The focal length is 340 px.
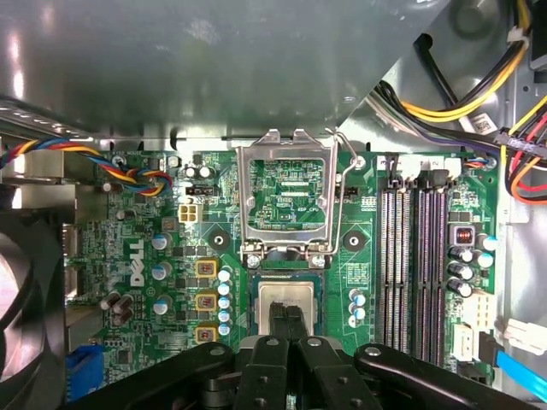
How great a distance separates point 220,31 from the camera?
7.0 centimetres

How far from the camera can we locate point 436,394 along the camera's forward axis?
8.6 cm

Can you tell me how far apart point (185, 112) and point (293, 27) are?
7.9cm

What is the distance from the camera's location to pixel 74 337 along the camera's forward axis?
16.3 cm

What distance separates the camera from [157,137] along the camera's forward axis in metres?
0.19

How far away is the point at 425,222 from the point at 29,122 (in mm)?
201

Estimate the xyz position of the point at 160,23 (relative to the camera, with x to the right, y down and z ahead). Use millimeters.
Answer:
(-22, -38, 67)

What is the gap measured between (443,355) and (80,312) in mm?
197

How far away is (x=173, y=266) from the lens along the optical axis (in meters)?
0.19

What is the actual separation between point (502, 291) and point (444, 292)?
4.5 cm

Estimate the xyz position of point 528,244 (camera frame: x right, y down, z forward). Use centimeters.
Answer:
(15.5, 2.0, 20.2)

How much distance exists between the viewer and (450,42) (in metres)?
0.19

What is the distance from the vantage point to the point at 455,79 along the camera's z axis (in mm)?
194

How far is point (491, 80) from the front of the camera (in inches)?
5.41

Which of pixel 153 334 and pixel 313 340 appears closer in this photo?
pixel 313 340

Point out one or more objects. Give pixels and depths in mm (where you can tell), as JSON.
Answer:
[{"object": "grey box", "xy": [214, 59], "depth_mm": 85}, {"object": "socket lid", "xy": [244, 196], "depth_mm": 172}, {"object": "fan", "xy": [26, 282], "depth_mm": 128}, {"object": "board", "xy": [367, 221], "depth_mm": 187}, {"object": "cpu", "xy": [286, 293], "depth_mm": 183}, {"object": "wire lever", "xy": [341, 195]}]

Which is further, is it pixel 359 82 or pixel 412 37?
pixel 359 82

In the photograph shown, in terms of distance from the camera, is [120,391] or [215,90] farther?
[215,90]
